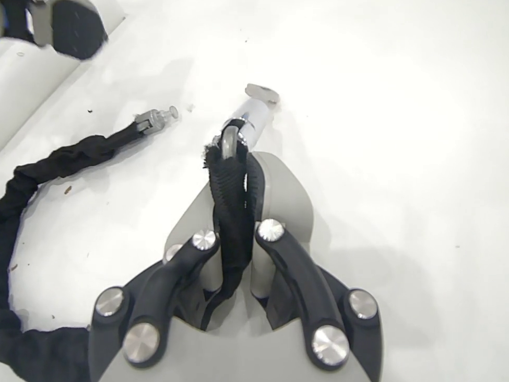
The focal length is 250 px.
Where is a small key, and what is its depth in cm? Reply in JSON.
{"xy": [263, 91], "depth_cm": 18.1}
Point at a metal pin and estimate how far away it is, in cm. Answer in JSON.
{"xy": [157, 118], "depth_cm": 21.0}
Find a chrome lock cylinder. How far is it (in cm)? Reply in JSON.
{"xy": [254, 116], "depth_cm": 14.0}
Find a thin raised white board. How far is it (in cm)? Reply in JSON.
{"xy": [24, 79], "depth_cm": 30.1}
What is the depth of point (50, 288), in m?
0.184
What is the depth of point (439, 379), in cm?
9.0
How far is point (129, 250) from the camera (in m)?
0.172
